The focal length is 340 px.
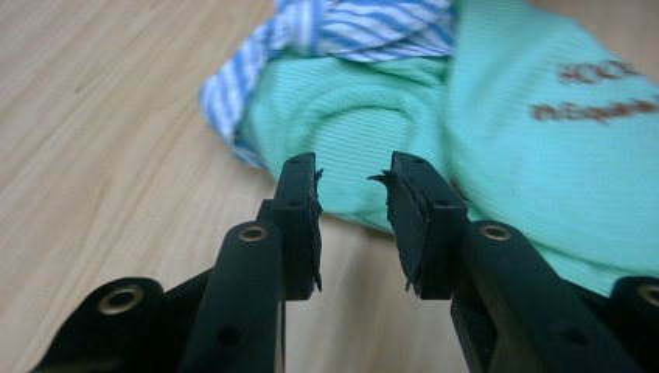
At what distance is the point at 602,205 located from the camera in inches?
4.82

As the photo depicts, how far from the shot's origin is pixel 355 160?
0.146 metres

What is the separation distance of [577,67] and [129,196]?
20.8 centimetres

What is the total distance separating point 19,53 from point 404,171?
0.910ft

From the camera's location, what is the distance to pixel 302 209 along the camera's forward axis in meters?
0.068

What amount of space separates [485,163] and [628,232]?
5.3 cm

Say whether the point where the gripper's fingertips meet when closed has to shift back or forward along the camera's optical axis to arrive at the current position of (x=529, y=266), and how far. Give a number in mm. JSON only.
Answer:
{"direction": "back", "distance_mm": 59}

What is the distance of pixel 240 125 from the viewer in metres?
0.137

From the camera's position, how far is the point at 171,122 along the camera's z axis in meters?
0.177

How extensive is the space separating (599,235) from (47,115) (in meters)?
0.274

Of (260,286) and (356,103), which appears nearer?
(260,286)

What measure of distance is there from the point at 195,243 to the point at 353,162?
0.251ft

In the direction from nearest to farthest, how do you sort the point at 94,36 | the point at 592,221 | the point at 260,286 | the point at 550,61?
the point at 260,286 < the point at 592,221 < the point at 550,61 < the point at 94,36

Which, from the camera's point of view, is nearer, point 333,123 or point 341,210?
point 341,210

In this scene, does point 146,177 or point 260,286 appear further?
point 146,177

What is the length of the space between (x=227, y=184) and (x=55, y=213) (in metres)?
0.087

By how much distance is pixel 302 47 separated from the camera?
15.3cm

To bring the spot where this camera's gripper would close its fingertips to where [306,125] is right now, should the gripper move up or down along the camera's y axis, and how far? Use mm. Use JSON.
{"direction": "up", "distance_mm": 29}

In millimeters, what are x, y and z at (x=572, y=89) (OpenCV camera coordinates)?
(101, -41, 139)

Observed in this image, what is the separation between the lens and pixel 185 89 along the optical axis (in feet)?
0.611

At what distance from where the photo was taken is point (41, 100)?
0.199 metres

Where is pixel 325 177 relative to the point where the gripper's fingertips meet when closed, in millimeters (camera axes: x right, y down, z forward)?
(-12, -6, 32)

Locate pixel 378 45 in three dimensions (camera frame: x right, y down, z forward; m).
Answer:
(0.022, -0.064, 0.153)

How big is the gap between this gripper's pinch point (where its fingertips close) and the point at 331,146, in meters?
0.044

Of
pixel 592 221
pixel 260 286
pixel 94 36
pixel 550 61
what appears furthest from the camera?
pixel 94 36

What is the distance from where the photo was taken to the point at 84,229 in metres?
0.155

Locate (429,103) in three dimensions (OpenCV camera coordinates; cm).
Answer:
(4.4, -3.7, 14.9)
